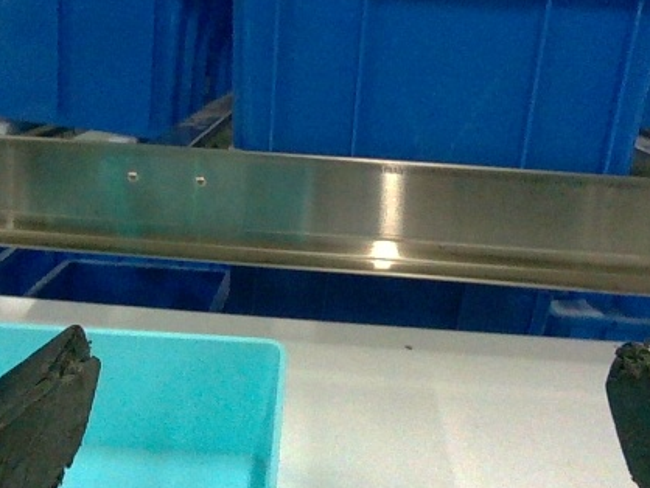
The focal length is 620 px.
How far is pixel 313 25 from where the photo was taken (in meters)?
0.462

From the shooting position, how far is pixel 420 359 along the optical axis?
1.837ft

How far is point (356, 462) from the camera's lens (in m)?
0.454

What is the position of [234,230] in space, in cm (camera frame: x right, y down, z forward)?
(-7.6, -1.1, 51.7)

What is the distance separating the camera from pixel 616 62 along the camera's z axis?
1.575ft

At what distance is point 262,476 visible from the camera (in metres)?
0.432

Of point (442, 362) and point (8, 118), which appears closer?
point (442, 362)

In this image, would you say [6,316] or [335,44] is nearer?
[335,44]

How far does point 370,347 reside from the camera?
0.570 metres

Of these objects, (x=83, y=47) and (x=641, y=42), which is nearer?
(x=641, y=42)

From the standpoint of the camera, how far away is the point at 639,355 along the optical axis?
3.89 inches

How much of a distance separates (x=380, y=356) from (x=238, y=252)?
0.156 m

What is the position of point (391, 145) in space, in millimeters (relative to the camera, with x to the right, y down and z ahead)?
(53, -80, 500)

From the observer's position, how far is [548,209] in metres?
0.509

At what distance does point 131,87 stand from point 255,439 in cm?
37.6

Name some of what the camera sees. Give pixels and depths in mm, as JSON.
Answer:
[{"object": "blue bin", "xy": [178, 445], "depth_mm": 439}]

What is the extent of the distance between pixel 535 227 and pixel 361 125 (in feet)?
0.543

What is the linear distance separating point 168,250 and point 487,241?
265 millimetres
